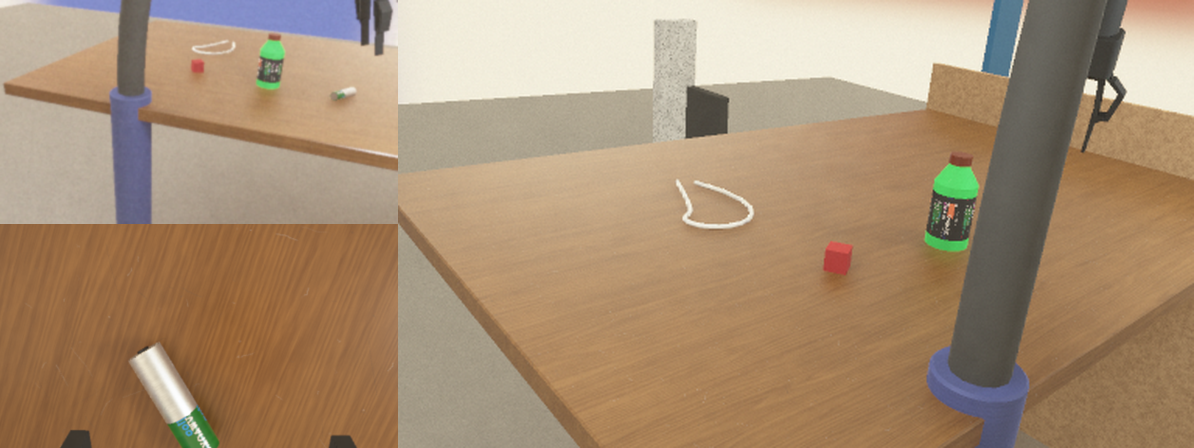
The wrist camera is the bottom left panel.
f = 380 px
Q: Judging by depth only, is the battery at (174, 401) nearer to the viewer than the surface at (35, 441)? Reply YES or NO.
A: YES.
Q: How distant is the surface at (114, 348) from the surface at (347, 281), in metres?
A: 0.14
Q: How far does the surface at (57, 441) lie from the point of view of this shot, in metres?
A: 0.24
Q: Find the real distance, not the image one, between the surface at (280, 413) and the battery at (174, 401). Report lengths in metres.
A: 0.07
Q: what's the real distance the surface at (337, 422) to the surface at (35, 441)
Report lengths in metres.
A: 0.19
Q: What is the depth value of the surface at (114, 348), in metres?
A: 0.23
